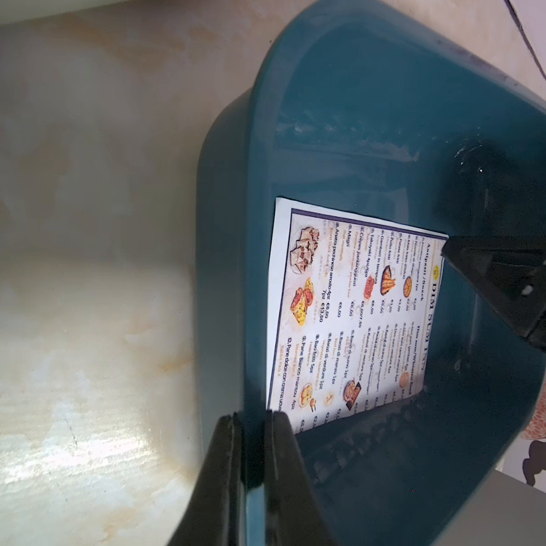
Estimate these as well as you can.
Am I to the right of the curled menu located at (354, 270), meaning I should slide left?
no

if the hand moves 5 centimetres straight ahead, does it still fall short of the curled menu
yes

